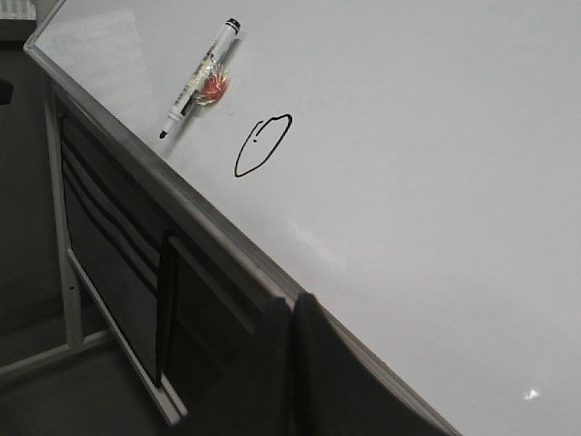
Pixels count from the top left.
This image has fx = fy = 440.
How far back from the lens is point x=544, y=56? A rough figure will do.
About 11 in from the camera.
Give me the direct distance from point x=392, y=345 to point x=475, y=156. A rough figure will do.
That's roughly 5 in.
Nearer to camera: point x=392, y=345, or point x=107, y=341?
Point x=392, y=345.
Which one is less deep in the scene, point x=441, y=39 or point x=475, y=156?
Point x=475, y=156 is nearer.
